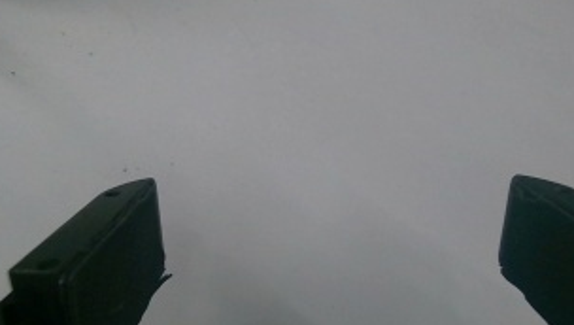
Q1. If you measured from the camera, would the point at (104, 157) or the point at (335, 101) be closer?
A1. the point at (104, 157)

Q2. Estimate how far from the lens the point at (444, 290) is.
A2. 5.8 inches

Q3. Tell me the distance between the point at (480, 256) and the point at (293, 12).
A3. 6.1 inches

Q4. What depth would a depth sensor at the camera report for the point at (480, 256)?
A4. 6.3 inches

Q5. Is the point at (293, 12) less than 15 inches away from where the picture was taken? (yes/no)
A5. yes

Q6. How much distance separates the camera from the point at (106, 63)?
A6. 6.8 inches

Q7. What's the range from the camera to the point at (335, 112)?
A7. 7.4 inches

